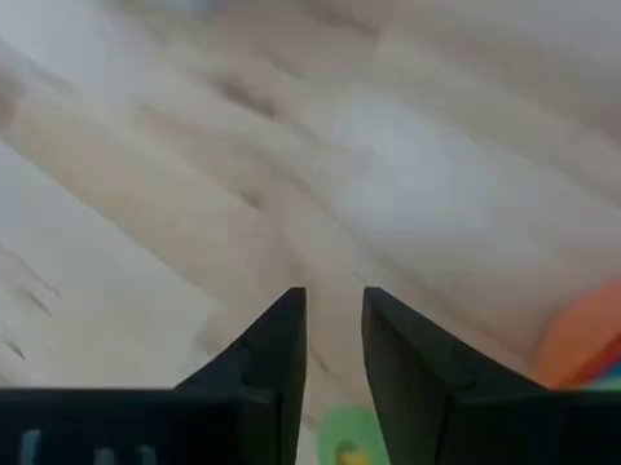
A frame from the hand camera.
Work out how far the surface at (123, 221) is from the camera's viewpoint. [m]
About 0.192 metres
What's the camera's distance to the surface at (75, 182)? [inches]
About 7.9 inches
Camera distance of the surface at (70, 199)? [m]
About 0.200 metres
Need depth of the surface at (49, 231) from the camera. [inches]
About 7.9 inches
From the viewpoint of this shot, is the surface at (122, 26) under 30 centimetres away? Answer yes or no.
Yes
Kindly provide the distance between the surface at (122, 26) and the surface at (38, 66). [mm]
About 52 millimetres
